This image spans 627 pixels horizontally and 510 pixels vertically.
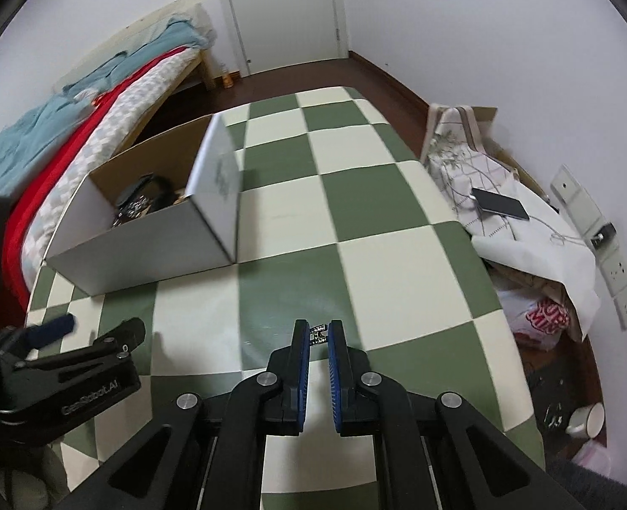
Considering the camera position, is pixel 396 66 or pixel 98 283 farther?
pixel 396 66

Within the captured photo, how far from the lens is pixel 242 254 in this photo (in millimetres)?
193

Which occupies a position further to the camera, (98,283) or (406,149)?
(406,149)

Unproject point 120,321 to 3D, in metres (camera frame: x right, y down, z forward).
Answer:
(-0.166, 0.056, 0.173)

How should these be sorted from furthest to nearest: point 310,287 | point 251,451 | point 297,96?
point 297,96 > point 310,287 > point 251,451

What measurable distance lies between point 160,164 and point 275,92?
1.550 metres

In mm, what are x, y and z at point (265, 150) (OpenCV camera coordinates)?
(-53, -115, 268)

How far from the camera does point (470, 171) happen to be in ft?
1.804

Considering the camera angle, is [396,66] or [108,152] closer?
[108,152]

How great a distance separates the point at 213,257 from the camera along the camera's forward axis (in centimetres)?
17.7

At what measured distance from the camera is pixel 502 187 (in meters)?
0.519

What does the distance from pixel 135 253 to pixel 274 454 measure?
0.161 metres

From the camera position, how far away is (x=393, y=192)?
0.209 m

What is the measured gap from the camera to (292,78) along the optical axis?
1.569m

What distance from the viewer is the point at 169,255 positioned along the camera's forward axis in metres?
0.167

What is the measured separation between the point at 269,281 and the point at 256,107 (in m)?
0.298

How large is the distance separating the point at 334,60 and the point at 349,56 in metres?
0.144

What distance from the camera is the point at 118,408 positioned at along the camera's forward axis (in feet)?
0.430

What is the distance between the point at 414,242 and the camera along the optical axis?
7.06 inches

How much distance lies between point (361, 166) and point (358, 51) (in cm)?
206.2

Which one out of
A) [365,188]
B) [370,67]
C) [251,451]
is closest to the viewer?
[251,451]

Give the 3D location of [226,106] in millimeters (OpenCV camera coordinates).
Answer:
(-571, -975, 1437)

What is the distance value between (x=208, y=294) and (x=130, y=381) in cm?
9.0
